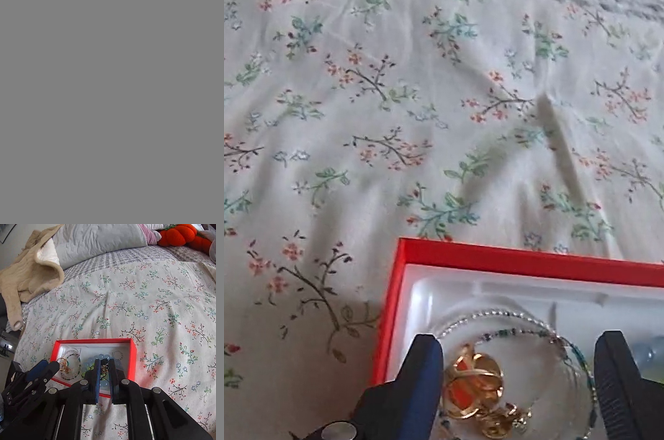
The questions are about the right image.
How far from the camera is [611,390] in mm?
93

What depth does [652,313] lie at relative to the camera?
0.178 m

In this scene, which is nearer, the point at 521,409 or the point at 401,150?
the point at 521,409

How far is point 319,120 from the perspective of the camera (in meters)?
0.317

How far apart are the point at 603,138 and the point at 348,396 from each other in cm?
25.5

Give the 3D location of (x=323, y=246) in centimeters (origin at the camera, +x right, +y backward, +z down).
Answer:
(-6.4, -23.4, 1.4)

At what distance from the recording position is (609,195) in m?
0.272

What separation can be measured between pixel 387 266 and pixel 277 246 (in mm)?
61

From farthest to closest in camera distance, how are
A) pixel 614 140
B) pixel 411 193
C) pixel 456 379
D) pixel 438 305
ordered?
pixel 614 140, pixel 411 193, pixel 438 305, pixel 456 379

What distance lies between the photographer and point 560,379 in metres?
0.165

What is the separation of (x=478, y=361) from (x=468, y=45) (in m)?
0.280

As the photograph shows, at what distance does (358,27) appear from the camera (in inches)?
14.29

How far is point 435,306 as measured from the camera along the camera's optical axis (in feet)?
0.598

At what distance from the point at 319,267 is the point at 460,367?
100 mm

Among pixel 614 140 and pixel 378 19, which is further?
pixel 378 19

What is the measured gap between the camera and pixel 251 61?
360 millimetres

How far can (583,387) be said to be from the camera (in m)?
0.160

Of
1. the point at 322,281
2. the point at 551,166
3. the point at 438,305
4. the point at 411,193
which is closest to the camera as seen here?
the point at 438,305

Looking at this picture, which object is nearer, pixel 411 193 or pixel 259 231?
pixel 259 231

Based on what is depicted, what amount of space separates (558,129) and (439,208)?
12.5cm

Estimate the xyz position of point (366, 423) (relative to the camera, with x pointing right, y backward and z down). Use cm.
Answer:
(-1.6, -8.4, 4.0)

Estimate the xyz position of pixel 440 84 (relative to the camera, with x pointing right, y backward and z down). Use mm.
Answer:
(-5, -358, -109)

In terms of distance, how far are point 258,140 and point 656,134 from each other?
31.4 cm
